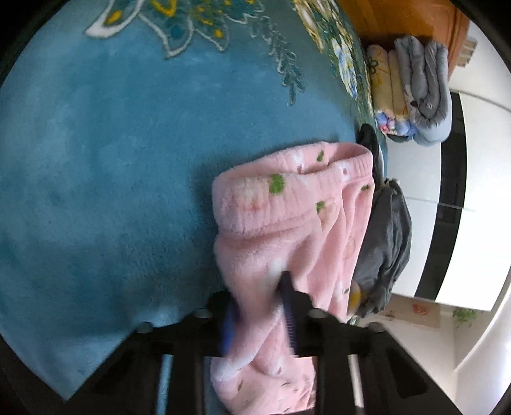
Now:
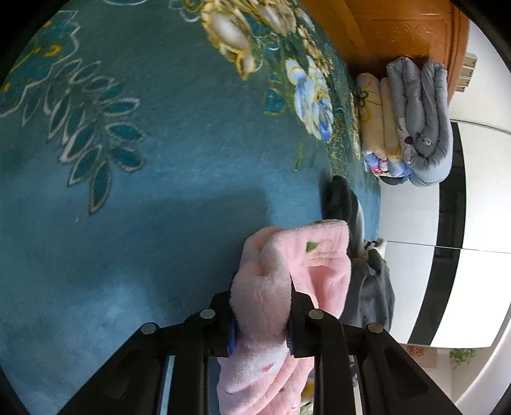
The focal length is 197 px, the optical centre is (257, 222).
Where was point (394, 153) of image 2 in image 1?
[401, 113]
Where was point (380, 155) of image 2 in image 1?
[389, 115]
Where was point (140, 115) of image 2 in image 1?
[297, 63]
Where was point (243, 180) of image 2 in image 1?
[329, 112]
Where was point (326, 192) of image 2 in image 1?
[358, 133]
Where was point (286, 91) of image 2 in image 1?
[336, 62]
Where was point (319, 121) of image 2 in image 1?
[350, 84]
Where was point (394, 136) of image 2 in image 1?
[401, 99]
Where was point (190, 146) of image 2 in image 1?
[313, 86]
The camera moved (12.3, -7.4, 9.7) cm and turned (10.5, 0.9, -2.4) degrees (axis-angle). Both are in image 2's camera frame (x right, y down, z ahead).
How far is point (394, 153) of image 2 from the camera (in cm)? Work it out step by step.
Same point in image 1: (401, 113)
Lens distortion: too large to triangulate
Estimated depth ≈ 56.7 cm
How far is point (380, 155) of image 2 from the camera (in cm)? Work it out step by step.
Same point in image 1: (389, 115)
Lens distortion: too large to triangulate
Estimated depth ≈ 63.9 cm
